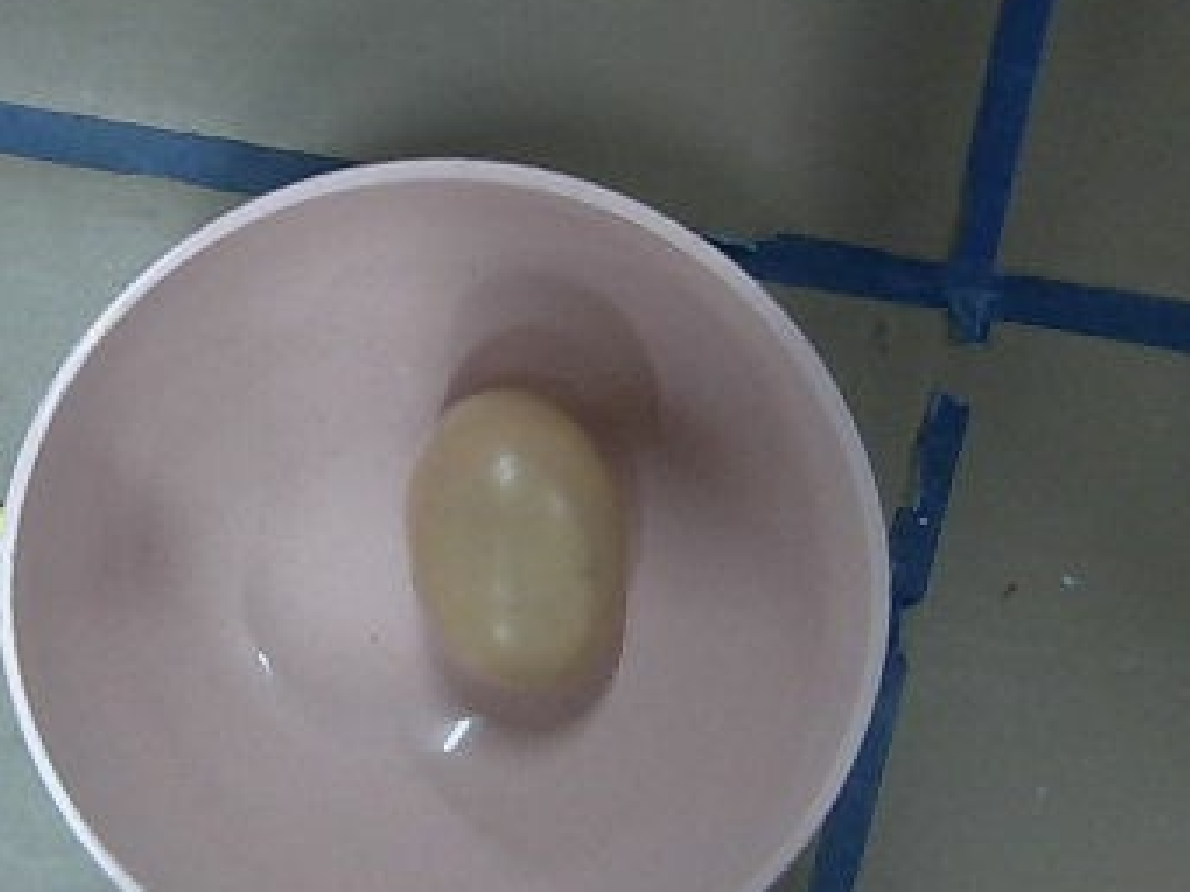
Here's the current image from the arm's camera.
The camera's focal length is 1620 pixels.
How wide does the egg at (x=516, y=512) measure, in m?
0.041 meters wide.
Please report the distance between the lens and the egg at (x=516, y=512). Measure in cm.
Roughly 29.1 centimeters.
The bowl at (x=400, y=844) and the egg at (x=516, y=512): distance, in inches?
About 2.9 inches apart.
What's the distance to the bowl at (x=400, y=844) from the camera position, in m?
The bowl at (x=400, y=844) sits about 0.316 meters away.
